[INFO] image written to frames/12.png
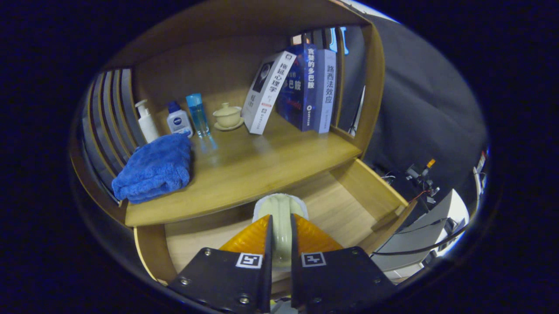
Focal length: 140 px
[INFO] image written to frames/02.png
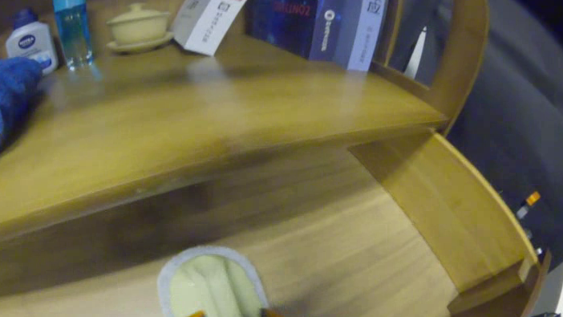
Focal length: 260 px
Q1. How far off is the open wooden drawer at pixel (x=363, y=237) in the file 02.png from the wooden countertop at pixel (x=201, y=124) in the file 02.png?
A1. 18.5 cm

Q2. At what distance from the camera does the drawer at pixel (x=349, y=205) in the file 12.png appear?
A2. I'd estimate 30.3 cm.

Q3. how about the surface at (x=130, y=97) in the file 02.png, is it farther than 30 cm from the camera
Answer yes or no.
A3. no

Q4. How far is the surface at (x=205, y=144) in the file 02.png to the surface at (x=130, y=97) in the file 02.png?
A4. Around 9.6 cm.

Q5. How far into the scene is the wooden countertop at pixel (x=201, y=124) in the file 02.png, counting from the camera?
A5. 14.6 cm, roughly.

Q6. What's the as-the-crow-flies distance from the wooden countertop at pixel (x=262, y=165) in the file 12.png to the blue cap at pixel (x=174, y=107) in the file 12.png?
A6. That's roughly 31.3 cm.

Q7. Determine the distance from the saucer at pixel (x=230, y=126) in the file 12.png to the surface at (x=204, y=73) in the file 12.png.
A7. That's roughly 22.7 cm.

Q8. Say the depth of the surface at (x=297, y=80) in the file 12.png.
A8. It's about 28.6 cm away.

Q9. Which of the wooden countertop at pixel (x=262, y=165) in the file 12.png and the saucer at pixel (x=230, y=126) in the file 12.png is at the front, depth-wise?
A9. I'd say the wooden countertop.

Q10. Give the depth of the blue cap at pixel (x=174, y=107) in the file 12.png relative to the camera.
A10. The depth is 27.4 cm.

